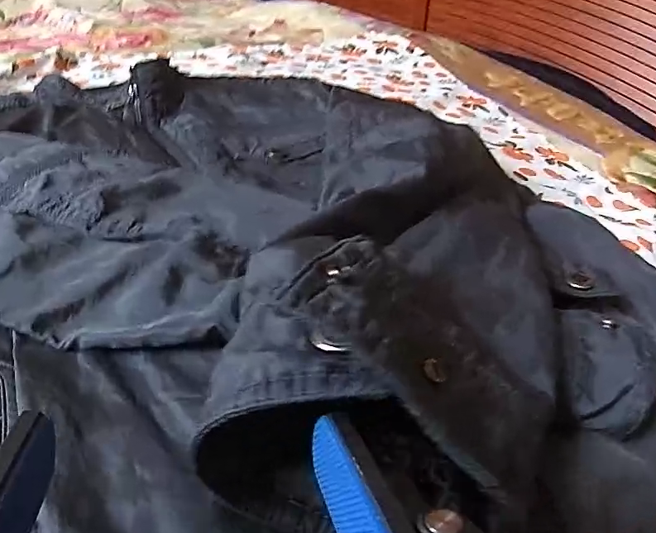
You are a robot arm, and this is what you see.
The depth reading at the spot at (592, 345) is 0.192 m.
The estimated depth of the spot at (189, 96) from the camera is 0.504 m.
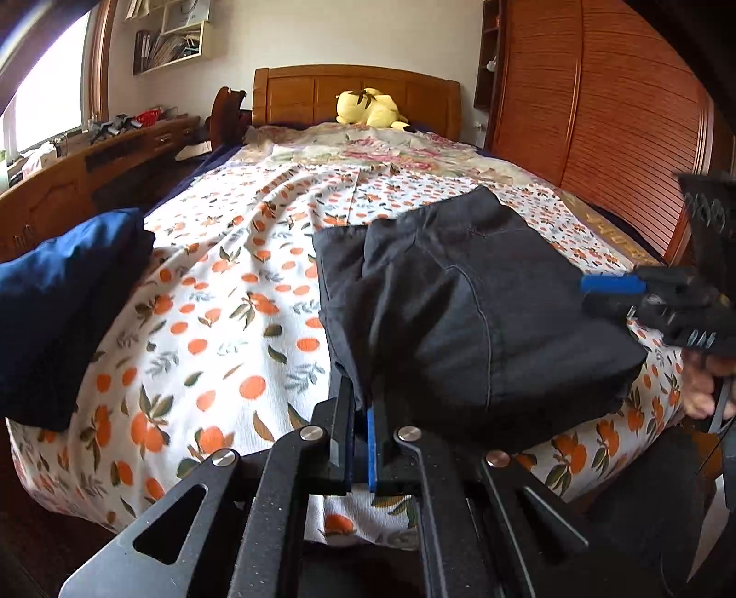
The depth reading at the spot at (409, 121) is 1.656 m.
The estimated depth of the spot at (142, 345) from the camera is 0.218 m.
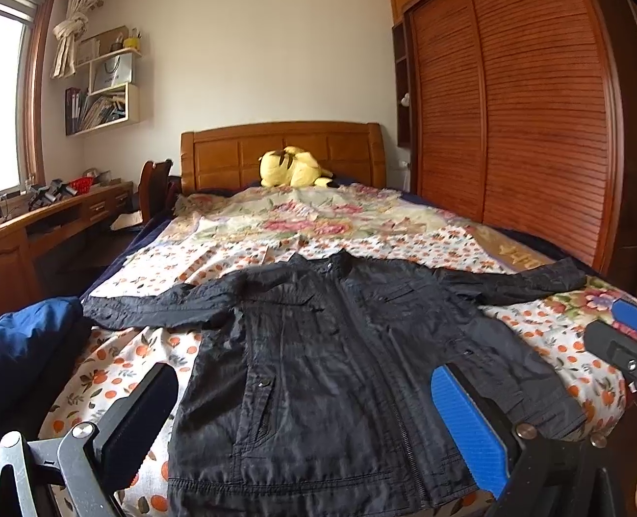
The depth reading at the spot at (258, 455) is 0.242 m.
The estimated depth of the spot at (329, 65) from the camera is 1.941 m.
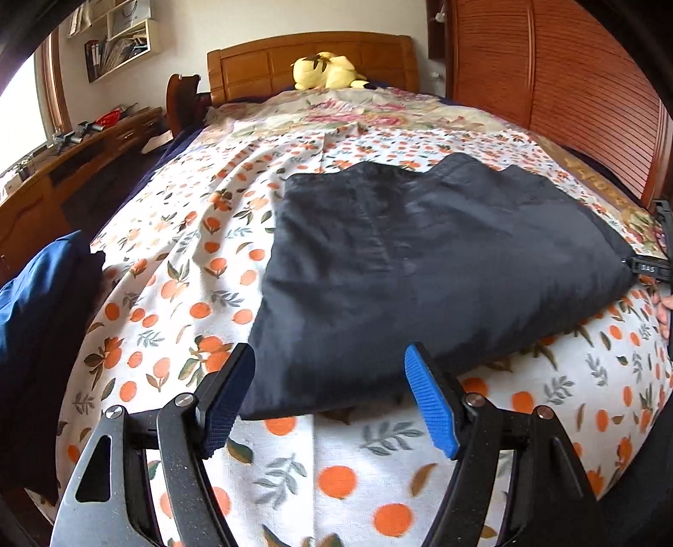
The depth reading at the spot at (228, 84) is 1.327 m.
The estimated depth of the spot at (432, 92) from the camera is 1.627 m.
